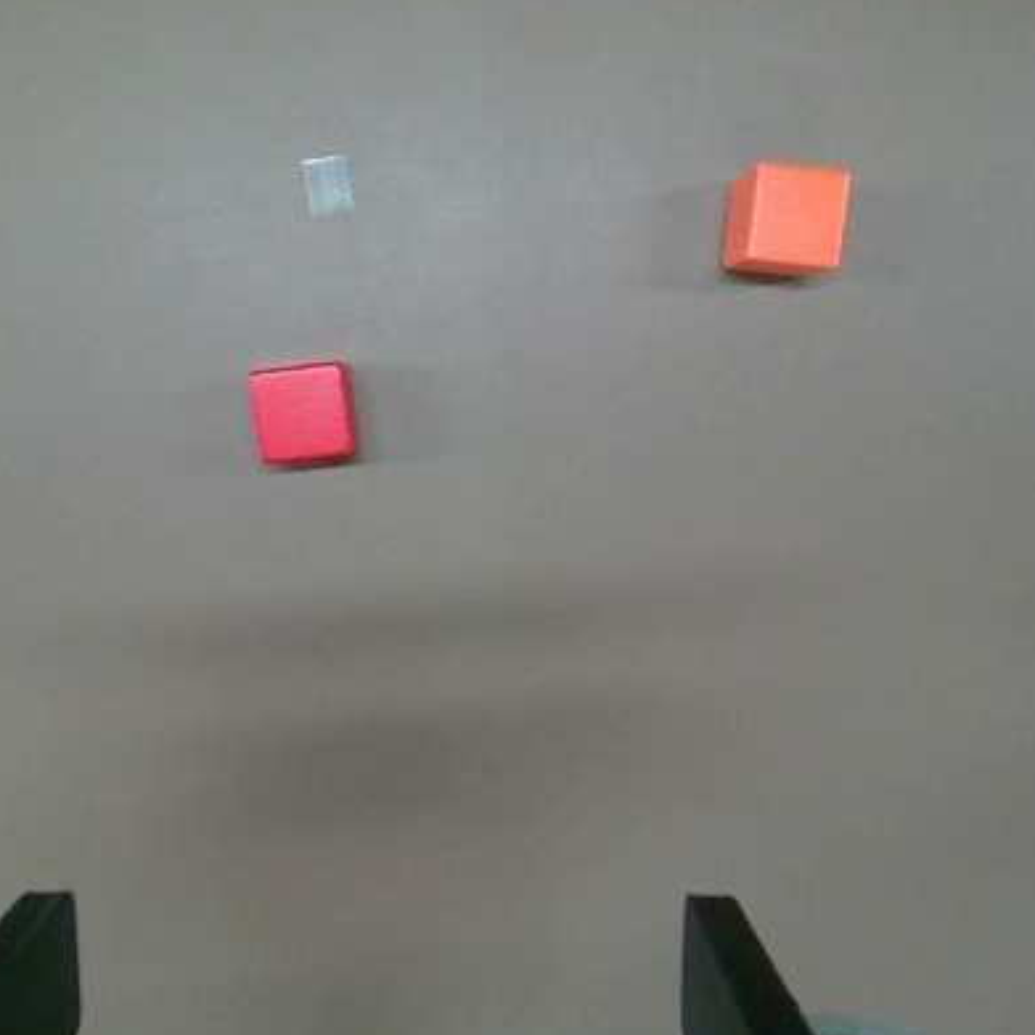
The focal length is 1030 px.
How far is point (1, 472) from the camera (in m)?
0.585
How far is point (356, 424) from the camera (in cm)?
58.3
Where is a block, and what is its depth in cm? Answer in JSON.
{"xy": [790, 207], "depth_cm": 52.7}
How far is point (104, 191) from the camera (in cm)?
56.2
